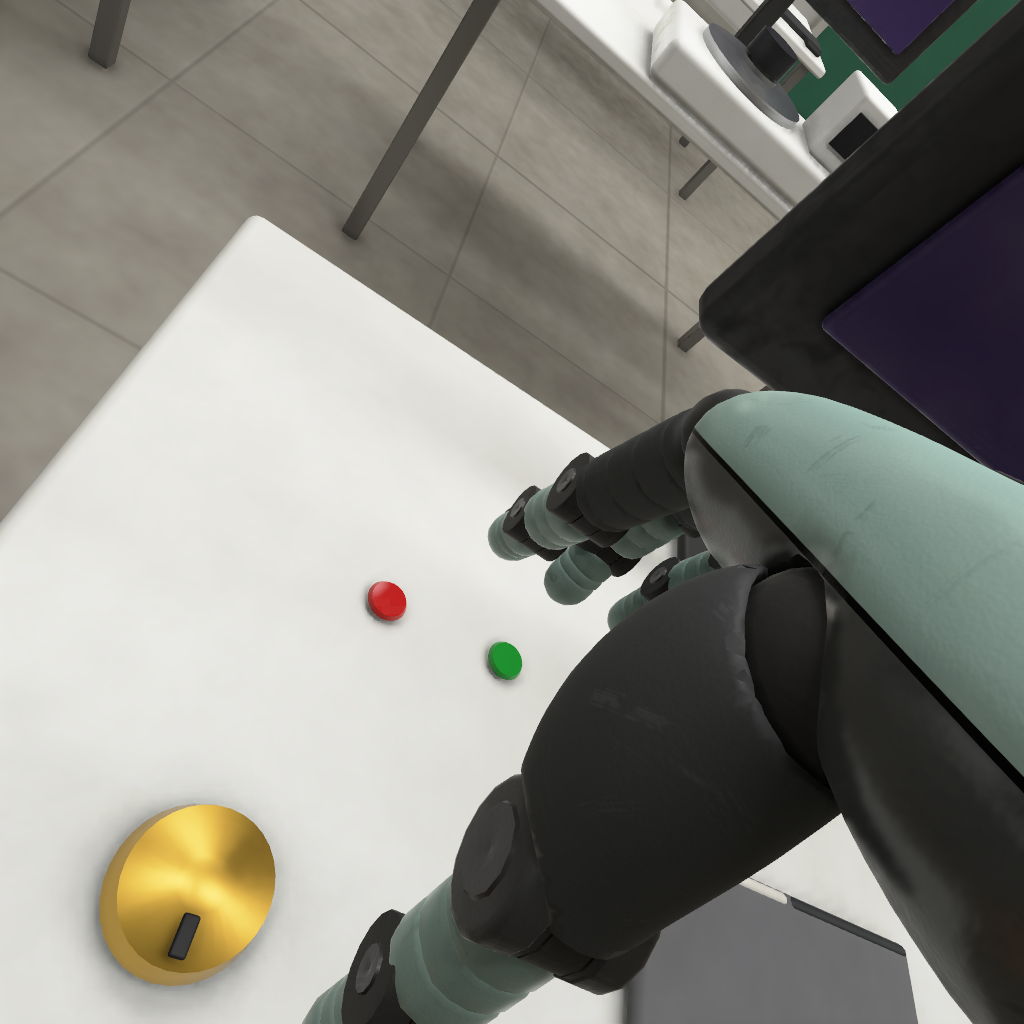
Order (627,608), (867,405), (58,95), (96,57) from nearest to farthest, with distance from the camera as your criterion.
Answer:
(627,608) → (867,405) → (58,95) → (96,57)

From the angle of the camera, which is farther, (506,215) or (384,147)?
(506,215)

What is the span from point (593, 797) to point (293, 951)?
1.236 feet

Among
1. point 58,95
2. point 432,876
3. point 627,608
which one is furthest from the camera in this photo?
point 58,95

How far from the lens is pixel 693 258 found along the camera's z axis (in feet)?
10.541

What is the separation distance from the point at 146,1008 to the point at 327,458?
13.39 inches

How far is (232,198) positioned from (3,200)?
481mm

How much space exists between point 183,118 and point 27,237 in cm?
59.6

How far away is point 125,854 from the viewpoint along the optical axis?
0.347 m

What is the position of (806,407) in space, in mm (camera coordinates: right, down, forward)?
(40, -14, 101)

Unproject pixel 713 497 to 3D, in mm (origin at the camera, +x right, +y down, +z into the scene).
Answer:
(27, -2, 101)

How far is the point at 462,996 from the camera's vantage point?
0.099m

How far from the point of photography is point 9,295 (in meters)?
1.283

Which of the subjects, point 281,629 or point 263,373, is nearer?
point 281,629

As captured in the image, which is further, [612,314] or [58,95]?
[612,314]

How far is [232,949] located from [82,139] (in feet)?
5.647

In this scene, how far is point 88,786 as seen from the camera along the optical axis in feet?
1.197

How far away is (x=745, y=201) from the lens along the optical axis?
4069 mm

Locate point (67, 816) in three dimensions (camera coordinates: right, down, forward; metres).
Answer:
(-0.210, 0.144, 0.354)

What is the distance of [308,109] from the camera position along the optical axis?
208.0 cm

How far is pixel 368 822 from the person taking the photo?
43.6 centimetres

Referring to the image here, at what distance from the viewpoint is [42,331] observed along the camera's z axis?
128.6cm

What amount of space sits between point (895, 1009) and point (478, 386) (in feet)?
2.024
